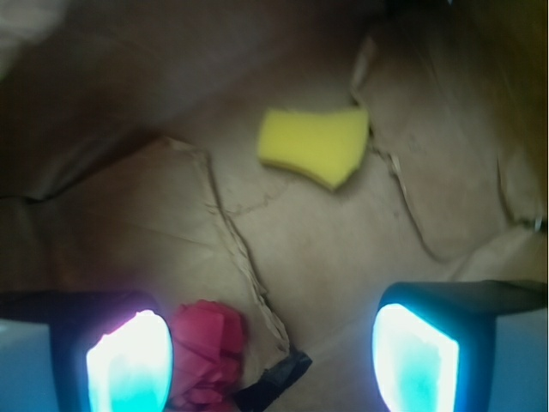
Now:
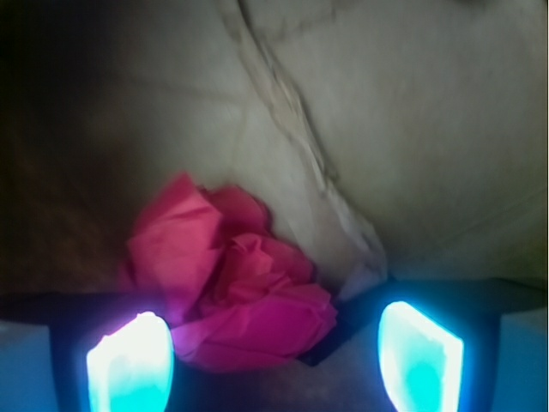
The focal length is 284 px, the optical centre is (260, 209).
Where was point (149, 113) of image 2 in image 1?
[150, 251]
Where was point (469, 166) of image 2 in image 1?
[347, 282]
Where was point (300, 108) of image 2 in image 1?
[246, 251]
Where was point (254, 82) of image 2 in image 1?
[219, 235]
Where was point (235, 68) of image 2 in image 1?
[207, 227]
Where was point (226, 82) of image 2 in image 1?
[202, 235]
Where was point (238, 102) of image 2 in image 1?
[209, 247]
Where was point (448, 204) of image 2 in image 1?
[337, 306]
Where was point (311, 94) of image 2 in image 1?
[253, 242]
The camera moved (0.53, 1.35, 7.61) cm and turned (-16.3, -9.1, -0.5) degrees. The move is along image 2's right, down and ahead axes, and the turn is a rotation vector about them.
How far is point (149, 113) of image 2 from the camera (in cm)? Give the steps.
Same point in image 1: (150, 251)
Lens distortion: small
Without the rotation = (150, 251) rotated by (16.3, 9.1, 0.5) degrees = (200, 169)
Shift in y = 169 - 113 = 56 px
Pixels from centre = 169 - 209 = -40 px
Depth = (focal length · move down - pixels from centre · move ahead) / shift = (284 · 1.35 - (-40) · 7.61) / 56 = (383.4 - (-304.4)) / 56 = 687.8 / 56 = 12.3 cm
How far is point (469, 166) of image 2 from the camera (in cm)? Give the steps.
Same point in image 1: (347, 282)
Lens distortion: too large to triangulate
Estimated depth ≈ 10.7 cm
